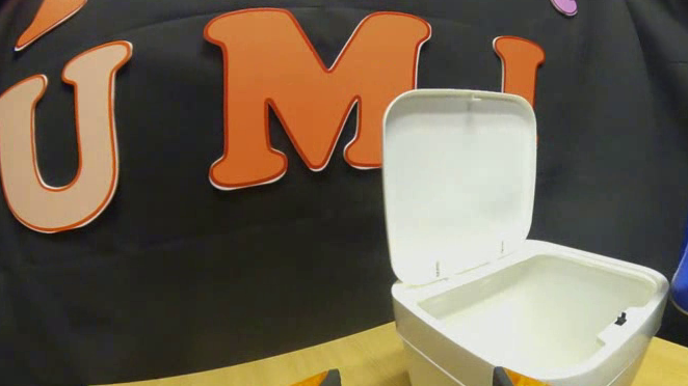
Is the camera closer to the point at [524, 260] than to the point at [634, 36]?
Yes
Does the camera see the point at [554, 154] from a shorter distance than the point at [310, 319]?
Yes
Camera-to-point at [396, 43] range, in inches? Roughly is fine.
19 inches
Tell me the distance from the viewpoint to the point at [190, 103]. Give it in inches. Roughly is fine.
17 inches
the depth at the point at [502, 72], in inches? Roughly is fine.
19 inches
